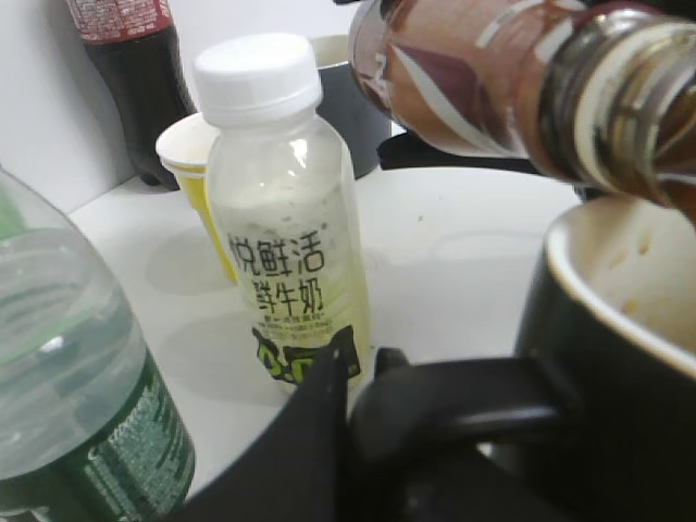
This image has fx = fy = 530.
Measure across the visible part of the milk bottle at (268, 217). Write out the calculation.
Real size: about 5.3 cm
Opposite edges: (215, 224), (356, 207)
Size in the image = sqrt((356 - 215)^2 + (224 - 207)^2) = 142 px
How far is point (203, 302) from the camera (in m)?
0.297
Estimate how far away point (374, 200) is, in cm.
36.6
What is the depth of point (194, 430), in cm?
22.9
